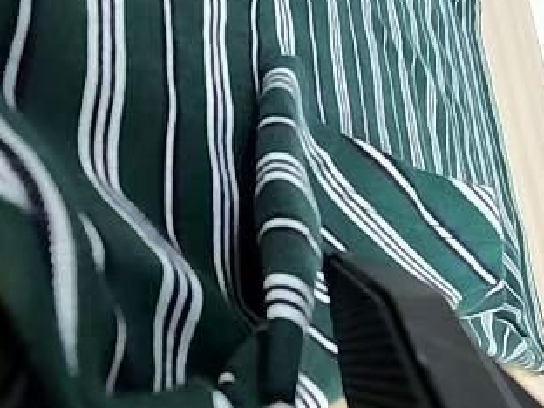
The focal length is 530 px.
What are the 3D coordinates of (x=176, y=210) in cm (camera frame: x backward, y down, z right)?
(-12.2, 0.1, -2.2)

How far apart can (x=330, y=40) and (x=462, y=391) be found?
17.7cm

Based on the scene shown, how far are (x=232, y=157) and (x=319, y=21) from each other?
99 mm

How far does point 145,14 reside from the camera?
13.0cm

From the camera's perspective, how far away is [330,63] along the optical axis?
214 mm

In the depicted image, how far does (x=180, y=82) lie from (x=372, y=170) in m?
0.10

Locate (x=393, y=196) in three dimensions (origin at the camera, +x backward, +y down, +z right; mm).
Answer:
(-211, -3, 44)

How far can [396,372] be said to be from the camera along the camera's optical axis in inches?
2.74

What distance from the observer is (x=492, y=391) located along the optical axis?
6.6 cm

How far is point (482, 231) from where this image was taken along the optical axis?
25.3cm

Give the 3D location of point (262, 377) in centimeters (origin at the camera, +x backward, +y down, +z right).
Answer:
(-9.4, 3.1, -0.2)

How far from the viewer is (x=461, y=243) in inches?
9.38

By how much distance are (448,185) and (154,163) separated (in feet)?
0.51

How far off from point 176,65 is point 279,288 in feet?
0.20

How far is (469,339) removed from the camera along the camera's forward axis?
0.236 feet

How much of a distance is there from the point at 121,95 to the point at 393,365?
8.2cm

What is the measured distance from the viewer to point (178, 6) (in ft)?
0.46

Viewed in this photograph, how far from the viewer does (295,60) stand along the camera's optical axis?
0.18 metres
